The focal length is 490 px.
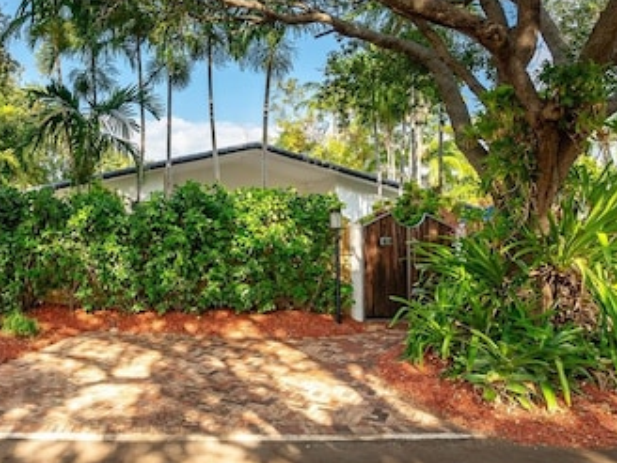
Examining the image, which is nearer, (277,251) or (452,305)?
(452,305)

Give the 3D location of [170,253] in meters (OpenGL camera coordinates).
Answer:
(-2.27, -0.35, -7.62)

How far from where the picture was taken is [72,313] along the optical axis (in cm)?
744

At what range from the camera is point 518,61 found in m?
4.98

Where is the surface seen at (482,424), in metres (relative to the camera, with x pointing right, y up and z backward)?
(1.30, -1.51, -4.28)

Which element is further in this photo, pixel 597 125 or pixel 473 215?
pixel 473 215

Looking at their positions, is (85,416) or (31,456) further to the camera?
(85,416)

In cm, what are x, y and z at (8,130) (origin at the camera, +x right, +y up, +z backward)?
(-1203, 403, -1749)

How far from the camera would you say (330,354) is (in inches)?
254

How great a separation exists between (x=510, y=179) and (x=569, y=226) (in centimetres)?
70

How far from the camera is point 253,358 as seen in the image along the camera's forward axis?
6.11m

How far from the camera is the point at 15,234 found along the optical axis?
22.4 feet

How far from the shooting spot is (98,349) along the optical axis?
20.0 ft

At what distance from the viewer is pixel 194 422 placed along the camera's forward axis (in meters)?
3.95

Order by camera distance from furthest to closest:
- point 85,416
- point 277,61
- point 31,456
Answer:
point 277,61
point 85,416
point 31,456

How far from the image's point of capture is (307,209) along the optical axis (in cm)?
841

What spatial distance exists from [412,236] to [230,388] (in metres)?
5.34

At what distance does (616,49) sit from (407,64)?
15.9 ft

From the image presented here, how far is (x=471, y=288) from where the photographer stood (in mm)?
5483

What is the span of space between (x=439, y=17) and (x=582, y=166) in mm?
2372

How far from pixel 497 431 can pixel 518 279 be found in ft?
5.43

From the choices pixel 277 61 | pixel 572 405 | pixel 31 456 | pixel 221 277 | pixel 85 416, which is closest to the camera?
pixel 31 456

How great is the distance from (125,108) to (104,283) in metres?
4.22
